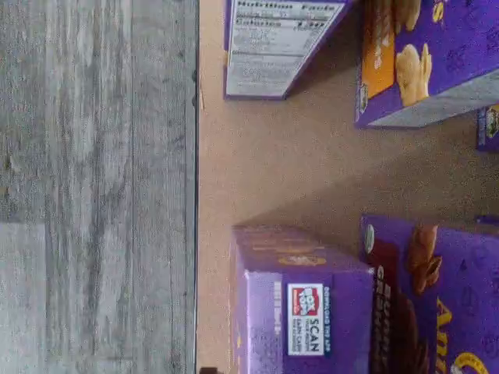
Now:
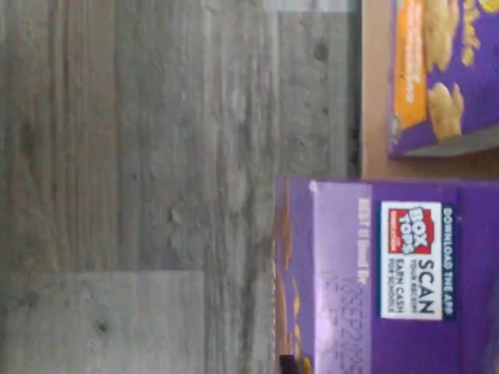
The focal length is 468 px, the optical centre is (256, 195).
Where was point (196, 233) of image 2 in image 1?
[37, 182]
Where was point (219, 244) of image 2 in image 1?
[63, 194]
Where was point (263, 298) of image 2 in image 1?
[110, 252]
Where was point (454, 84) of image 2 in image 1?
out of view
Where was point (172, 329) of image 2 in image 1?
[11, 283]
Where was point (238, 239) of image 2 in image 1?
[84, 189]
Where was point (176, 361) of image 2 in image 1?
[16, 316]
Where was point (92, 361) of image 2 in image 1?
out of view
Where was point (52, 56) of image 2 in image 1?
out of view
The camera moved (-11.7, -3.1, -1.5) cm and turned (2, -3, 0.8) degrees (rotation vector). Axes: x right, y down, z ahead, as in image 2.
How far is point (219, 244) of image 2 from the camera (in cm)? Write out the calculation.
Match in image 1: (63, 194)
Lens distortion: small
With the camera's turn undone = (63, 194) rotated by (-2, 3, -0.8) degrees = (91, 213)
Disparity in x = 91 − 219 = -128 px
Pixels from centre = 91 − 256 = -165 px
Depth = (focal length × move right − pixels from centre × move ahead) / disparity = (468 × (-11.7) − (-165) × (-1.5)) / (-128) = (-5475.6 − 247.5) / (-128) = -5723.1 / (-128) = 44.7 cm
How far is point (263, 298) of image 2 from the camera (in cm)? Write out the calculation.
Match in image 1: (110, 252)
Lens distortion: small
With the camera's turn undone = (110, 252) rotated by (-2, 3, -0.8) degrees = (137, 270)
Disparity in x = 137 − 263 = -126 px
Pixels from centre = 137 − 256 = -119 px
Depth = (focal length × move right − pixels from centre × move ahead) / disparity = (468 × (-11.7) − (-119) × (-1.5)) / (-126) = (-5475.6 − 178.5) / (-126) = -5654.1 / (-126) = 44.9 cm
